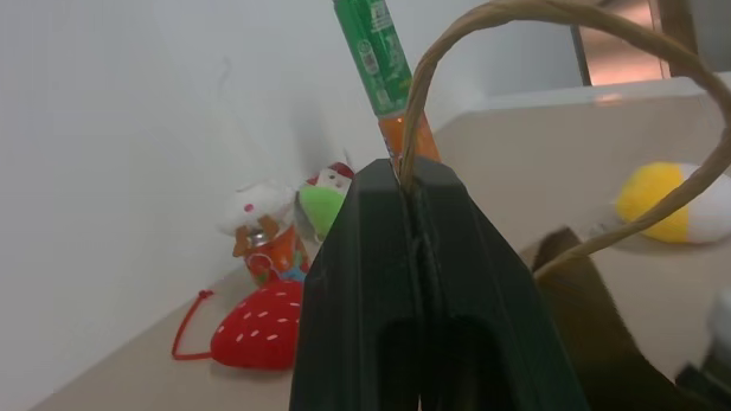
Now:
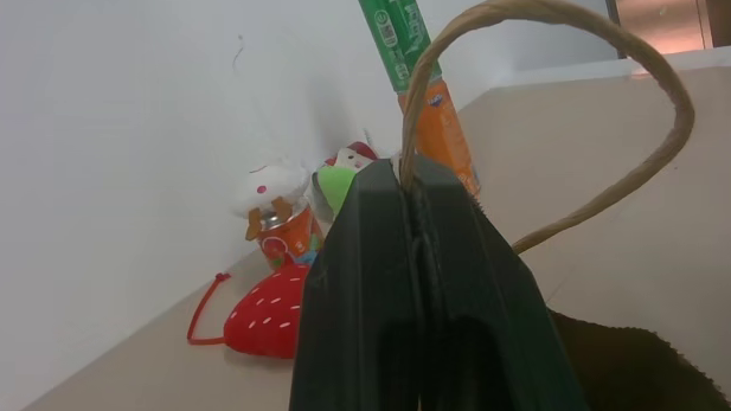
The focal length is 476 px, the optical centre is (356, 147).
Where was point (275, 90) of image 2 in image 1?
[259, 112]
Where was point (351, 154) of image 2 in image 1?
[332, 174]
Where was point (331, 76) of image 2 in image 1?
[313, 99]
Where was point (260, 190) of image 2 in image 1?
[247, 208]
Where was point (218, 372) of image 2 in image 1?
[205, 385]
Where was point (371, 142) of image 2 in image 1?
[351, 163]
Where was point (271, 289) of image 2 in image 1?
[258, 303]
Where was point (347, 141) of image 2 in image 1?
[328, 162]
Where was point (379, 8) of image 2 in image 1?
[362, 38]
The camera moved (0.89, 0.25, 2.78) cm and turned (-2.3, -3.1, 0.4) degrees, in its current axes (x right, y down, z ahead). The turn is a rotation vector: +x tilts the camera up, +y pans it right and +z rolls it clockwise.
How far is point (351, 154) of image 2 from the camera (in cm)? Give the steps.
Match in image 1: (332, 174)
Lens distortion: small
Without the rotation = (332, 174) rotated by (2.3, 3.1, -0.4) degrees = (358, 155)
Disparity in x = 358 − 351 = 7 px, too small to triangulate
Depth by eye ≈ 60.3 cm
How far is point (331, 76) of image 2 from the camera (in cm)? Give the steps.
Match in image 1: (313, 99)
Lens distortion: small
Without the rotation = (313, 99) rotated by (2.3, 3.1, -0.4) degrees = (338, 80)
Disparity in x = 338 − 331 = 7 px, too small to triangulate
Depth by eye ≈ 68.6 cm
